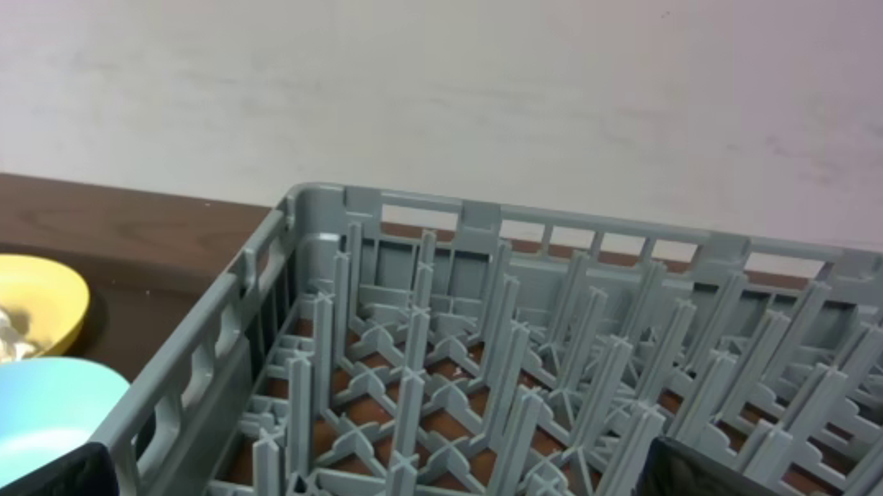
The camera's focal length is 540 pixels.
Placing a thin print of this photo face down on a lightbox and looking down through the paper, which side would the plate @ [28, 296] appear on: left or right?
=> right
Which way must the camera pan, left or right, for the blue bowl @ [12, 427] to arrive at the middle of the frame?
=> left
